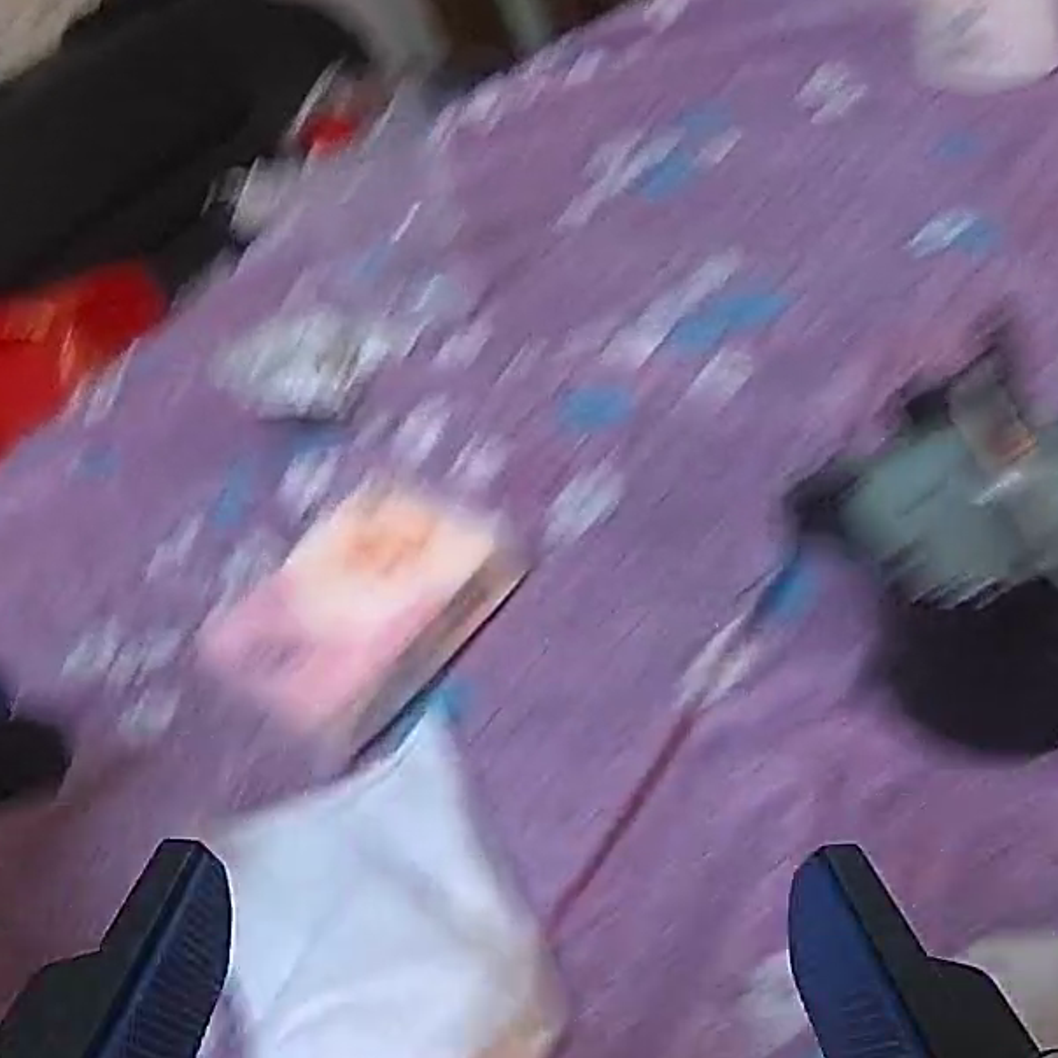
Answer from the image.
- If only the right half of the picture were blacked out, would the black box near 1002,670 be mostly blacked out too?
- Yes.
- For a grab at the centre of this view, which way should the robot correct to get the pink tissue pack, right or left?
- Left.
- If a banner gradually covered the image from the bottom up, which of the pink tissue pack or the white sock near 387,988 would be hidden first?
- The white sock.
